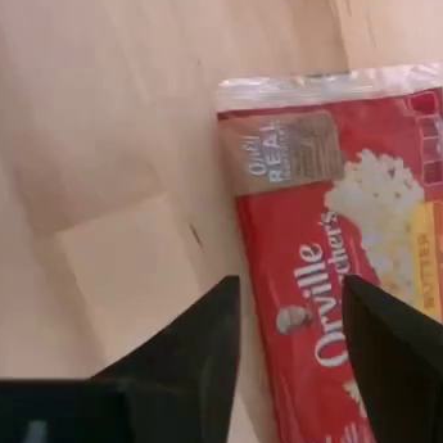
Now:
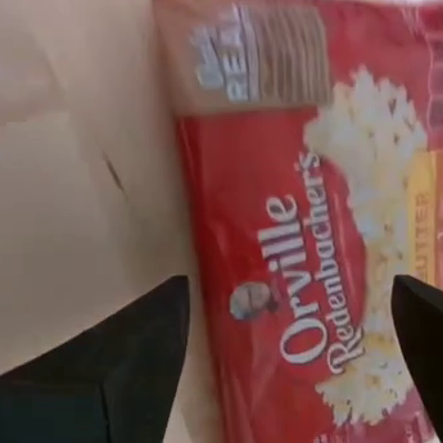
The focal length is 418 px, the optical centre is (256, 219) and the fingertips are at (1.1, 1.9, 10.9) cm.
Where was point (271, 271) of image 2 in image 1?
[305, 298]
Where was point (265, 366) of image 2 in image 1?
[304, 369]
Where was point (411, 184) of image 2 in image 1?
[413, 228]
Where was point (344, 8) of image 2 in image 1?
[349, 107]
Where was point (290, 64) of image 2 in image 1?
[311, 153]
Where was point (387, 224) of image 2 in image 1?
[395, 259]
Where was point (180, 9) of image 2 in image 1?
[236, 128]
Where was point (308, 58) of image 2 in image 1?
[324, 147]
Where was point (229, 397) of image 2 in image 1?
[279, 394]
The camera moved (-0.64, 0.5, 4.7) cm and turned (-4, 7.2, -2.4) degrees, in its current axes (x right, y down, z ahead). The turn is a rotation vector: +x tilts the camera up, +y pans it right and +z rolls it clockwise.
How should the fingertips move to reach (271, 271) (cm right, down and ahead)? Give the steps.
Same point in image 1: (305, 298)
Lens distortion: small
With the camera's turn undone = (305, 298) rotated by (4, -7.2, 2.4) degrees = (249, 269)
Shift in x = 249 - 271 = -22 px
Pixels from centre = 249 - 256 = -7 px
Depth = (focal length * move right - pixels from centre * move ahead) / shift = (418 * (-0.64) - (-7) * 4.7) / (-22) = (-267.52 - (-32.9)) / (-22) = -234.62 / (-22) = 10.7 cm
Right of the camera = (x - centre x) * depth / focal length = (271 - 256) * 10.7 / 418 = 0.4 cm
Down from the camera = (y - centre y) * depth / focal length = (271 - 219) * 10.7 / 418 = 1.3 cm
From the fingertips = (right, down, depth) - fingertips = (0.4, 1.3, 10.7) - (1.1, 1.9, 10.9) = (-0.7, -0.6, -0.2) cm
If I closed now, would that point be between the fingertips? yes
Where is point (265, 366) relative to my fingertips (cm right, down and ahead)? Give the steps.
Same point in image 1: (304, 369)
Lens distortion: small
With the camera's turn undone = (304, 369) rotated by (4, -7.2, 2.4) degrees = (245, 337)
Shift in y = 337 - 366 = -29 px
Pixels from centre = 337 - 219 = 118 px
Depth = (focal length * move down - pixels from centre * move ahead) / shift = (418 * 0.5 - 118 * 4.7) / (-29) = (209 - 554.6) / (-29) = -345.6 / (-29) = 11.9 cm
Right of the camera = (x - centre x) * depth / focal length = (265 - 256) * 11.9 / 418 = 0.3 cm
Down from the camera = (y - centre y) * depth / focal length = (366 - 219) * 11.9 / 418 = 4.2 cm
From the fingertips = (right, down, depth) - fingertips = (0.3, 4.2, 11.9) - (1.1, 1.9, 10.9) = (-0.8, 2.3, 1.0) cm
If I closed now, would that point be between the fingertips? no
